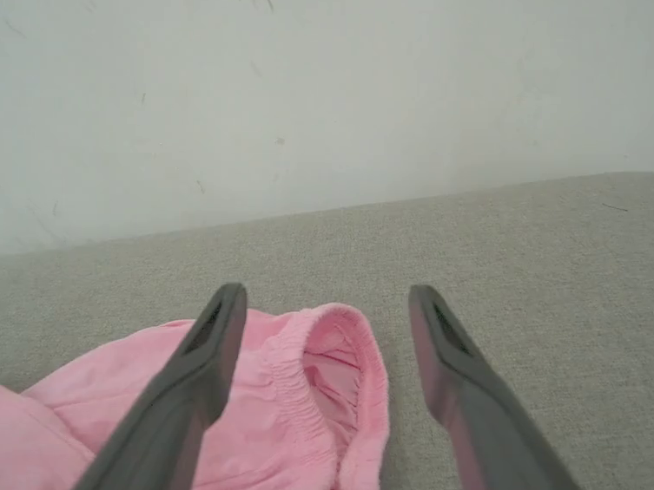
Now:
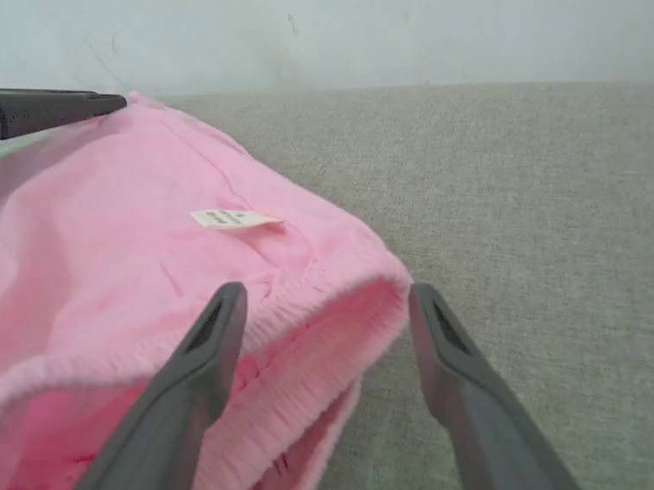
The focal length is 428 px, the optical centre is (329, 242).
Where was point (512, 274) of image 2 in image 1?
[344, 287]
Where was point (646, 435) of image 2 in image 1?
[401, 330]
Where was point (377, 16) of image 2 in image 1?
[260, 177]
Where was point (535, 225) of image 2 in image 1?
[353, 266]
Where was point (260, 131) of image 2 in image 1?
[194, 248]
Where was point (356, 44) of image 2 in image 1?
[248, 195]
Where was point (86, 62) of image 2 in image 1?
[27, 225]
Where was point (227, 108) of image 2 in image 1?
[166, 240]
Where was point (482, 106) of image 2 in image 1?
[326, 219]
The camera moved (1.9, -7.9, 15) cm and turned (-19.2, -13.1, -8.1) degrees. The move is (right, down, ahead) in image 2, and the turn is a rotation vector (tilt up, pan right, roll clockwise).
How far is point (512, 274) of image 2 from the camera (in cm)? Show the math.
Match in image 1: (344, 287)
Lens distortion: small
Corrected for the turn = (344, 287) rotated by (19.2, 13.1, 8.1) degrees = (450, 150)
Shift in y = 150 - 274 = -124 px
Pixels from centre = 150 - 242 = -92 px
Depth = (focal length * move down - pixels from centre * move ahead) / shift = (428 * (-7.9) - (-92) * 15) / (-124) = (-3381.2 - (-1380)) / (-124) = -2001.2 / (-124) = 16.1 cm
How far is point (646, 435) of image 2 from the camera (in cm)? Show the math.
Match in image 1: (401, 330)
Lens distortion: too large to triangulate
Depth by eye ≈ 11.8 cm
